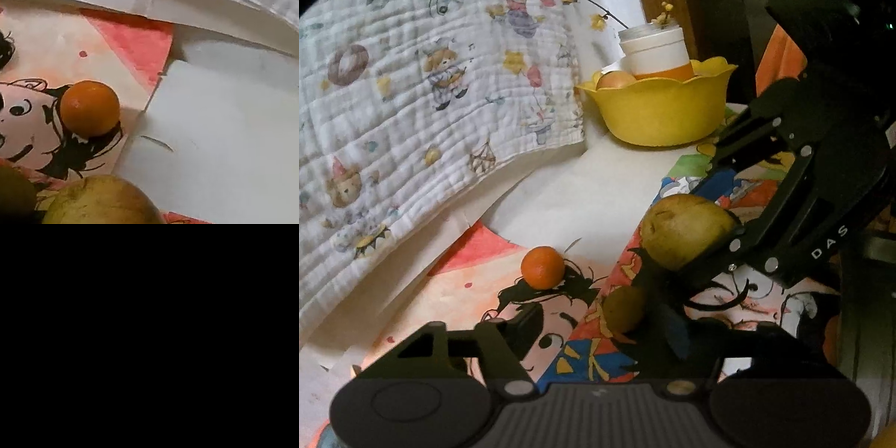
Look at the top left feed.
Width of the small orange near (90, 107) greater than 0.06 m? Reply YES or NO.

NO.

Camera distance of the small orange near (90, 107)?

9.0 in.

